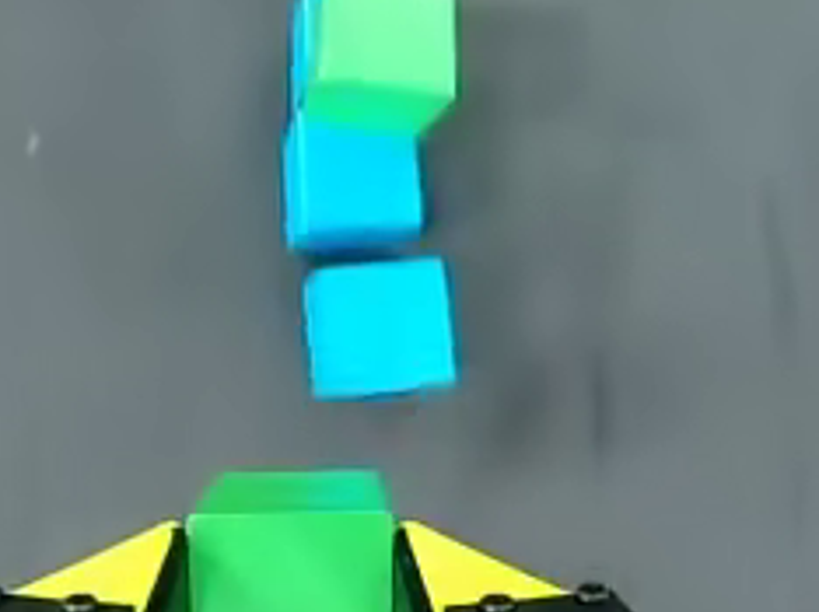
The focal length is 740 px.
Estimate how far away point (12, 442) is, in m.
0.183
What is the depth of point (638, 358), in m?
0.209
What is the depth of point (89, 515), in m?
0.183
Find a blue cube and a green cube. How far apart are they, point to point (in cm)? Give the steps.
Blue cube: pixel (376, 316), depth ≈ 17.1 cm
Green cube: pixel (383, 19), depth ≈ 15.2 cm
Gap in the image plane ≈ 6.5 cm
Depth gap = 17.1 − 15.2 = 1.9 cm
Straight-line distance = √(gap in the image plane² + depth gap²) = √(6.5² + 1.9²) = 6.8 cm
